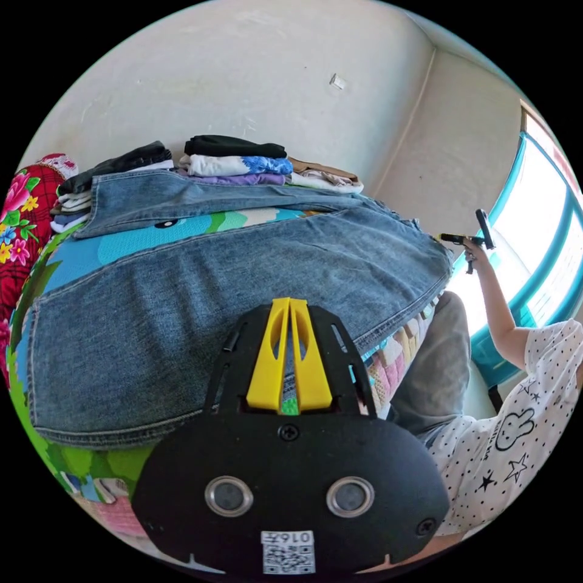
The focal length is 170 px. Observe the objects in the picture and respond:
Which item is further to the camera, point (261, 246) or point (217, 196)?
point (217, 196)

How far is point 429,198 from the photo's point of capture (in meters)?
1.127

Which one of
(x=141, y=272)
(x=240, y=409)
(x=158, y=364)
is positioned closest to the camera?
(x=240, y=409)

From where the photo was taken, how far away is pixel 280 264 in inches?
9.29

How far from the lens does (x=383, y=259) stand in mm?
325

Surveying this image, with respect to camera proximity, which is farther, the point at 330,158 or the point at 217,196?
the point at 330,158

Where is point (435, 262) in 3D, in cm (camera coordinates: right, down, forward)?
(41.9, -10.2, 39.5)

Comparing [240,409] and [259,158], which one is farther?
[259,158]

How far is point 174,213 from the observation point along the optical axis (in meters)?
0.259

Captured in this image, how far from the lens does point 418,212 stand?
1.251m

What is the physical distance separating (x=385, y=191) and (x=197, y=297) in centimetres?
193.7

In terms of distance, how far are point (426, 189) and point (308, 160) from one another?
116.4 centimetres

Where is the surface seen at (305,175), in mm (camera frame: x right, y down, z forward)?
(49, -507, 614)

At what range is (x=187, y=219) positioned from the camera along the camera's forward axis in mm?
280

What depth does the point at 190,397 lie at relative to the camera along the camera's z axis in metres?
0.103

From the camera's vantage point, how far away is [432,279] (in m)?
0.350

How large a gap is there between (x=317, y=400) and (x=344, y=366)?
21 mm

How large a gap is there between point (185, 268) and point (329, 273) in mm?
196

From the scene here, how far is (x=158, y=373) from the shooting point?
105 millimetres

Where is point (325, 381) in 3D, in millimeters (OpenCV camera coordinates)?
(14, 36, 68)

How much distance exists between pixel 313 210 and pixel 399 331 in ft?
1.263

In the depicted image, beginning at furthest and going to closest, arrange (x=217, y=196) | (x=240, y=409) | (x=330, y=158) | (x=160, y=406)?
1. (x=330, y=158)
2. (x=217, y=196)
3. (x=160, y=406)
4. (x=240, y=409)

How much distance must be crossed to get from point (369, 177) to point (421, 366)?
160.5 cm
